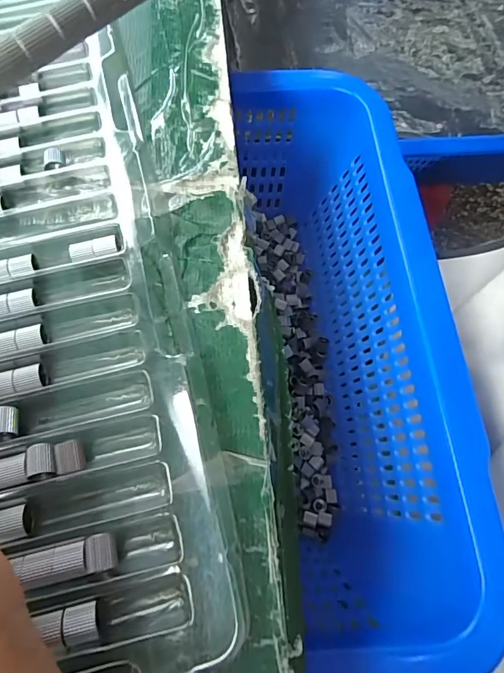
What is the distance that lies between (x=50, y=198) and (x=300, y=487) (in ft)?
0.834

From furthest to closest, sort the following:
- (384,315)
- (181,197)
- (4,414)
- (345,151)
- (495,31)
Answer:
(495,31), (345,151), (384,315), (181,197), (4,414)

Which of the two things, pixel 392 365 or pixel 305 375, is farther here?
pixel 305 375

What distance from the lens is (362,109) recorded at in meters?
0.295

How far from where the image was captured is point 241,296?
169 millimetres

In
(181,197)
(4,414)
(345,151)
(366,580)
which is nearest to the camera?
(4,414)

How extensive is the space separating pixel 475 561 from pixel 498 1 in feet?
2.168

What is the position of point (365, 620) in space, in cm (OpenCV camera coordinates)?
(5.1, 13.1, 22.9)

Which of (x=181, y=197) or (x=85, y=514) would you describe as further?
(x=181, y=197)

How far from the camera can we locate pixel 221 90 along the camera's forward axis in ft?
0.647

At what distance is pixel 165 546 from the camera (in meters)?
0.137

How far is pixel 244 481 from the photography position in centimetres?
14.9

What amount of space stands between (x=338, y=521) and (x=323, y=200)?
23.7 centimetres

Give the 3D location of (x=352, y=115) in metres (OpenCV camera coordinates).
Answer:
(0.069, -0.156, 0.303)

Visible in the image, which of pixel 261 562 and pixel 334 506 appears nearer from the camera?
pixel 261 562

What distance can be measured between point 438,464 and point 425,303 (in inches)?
3.30

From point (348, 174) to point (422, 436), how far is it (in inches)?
7.23

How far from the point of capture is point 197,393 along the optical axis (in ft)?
0.513

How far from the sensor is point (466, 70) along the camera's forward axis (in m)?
0.527

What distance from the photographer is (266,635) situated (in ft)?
0.452

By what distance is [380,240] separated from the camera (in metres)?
0.286

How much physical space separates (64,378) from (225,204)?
0.092 metres

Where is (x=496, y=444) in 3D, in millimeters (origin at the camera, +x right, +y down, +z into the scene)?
(157, 68, 318)
